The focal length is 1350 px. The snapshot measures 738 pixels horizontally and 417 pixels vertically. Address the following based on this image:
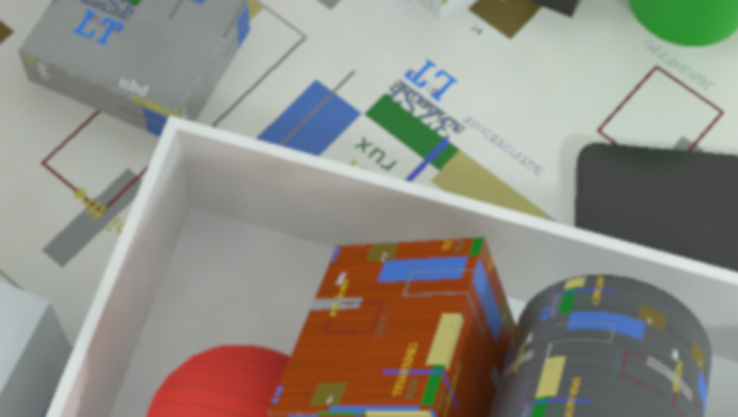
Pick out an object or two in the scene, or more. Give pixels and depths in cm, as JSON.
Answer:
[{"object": "box", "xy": [135, 39], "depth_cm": 64.2}]

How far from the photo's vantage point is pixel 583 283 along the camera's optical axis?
0.49 m

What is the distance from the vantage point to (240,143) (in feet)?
1.85

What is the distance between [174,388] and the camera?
51.3 centimetres

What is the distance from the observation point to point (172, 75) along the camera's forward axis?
2.081 ft

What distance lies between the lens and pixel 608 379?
45.2 cm

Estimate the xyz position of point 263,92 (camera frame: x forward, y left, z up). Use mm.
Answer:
(663, 51, 56)

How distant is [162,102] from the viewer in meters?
0.63

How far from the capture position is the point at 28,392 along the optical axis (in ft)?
1.82

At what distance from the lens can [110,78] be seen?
63.2 cm
